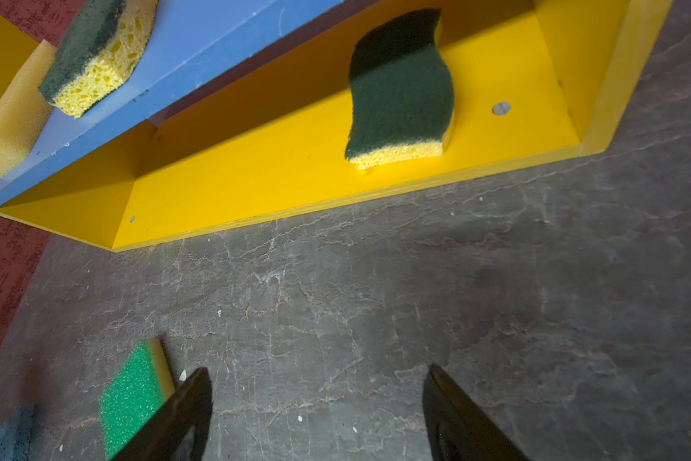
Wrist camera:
Relative to the end effector, the bright green sponge @ column 141, row 386 falls on the left.
Lining up the fingers on the dark green wavy-edged foam sponge @ column 402, row 89 means moving them 59 millimetres right and 76 millimetres up.
The axial distance from the jaws to the dark green wavy-edged foam sponge @ column 402, row 89 is 150 millimetres.
The remaining forward travel before the fingers are even with the bright green sponge @ column 141, row 386 is 100 millimetres.
